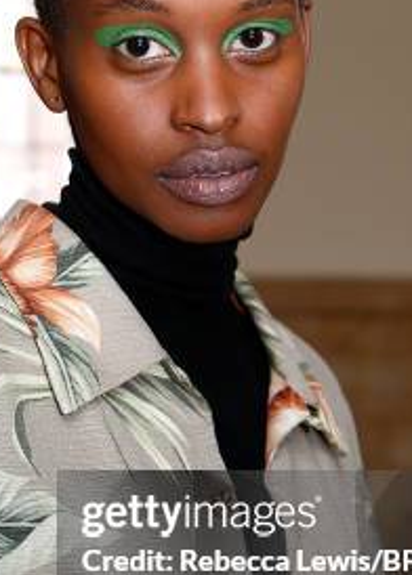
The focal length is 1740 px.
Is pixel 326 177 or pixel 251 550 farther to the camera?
pixel 326 177

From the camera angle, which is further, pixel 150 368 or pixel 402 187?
pixel 402 187

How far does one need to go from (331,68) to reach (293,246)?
572 millimetres

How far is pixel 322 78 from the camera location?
5505 mm

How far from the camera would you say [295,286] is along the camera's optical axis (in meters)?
5.50

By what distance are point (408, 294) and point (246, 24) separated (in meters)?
4.55

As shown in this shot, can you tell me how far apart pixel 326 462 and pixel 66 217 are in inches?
10.4

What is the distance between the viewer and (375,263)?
5561mm

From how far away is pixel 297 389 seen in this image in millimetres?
1242

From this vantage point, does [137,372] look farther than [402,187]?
No

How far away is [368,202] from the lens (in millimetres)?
5532

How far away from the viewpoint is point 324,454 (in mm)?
1256

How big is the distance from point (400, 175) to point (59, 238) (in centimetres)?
446

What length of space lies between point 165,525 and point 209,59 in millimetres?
292

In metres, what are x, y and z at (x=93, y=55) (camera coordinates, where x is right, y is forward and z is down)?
(-0.07, 1.08, -0.14)

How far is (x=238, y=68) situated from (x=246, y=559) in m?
0.31

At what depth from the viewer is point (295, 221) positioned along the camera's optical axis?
5508 mm

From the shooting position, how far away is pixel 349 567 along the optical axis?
4.03ft

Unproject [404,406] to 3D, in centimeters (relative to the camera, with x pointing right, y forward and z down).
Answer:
(64, 565, 38)

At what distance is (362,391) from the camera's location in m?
5.64

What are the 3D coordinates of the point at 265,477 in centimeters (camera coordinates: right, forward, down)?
(4, 118, 13)
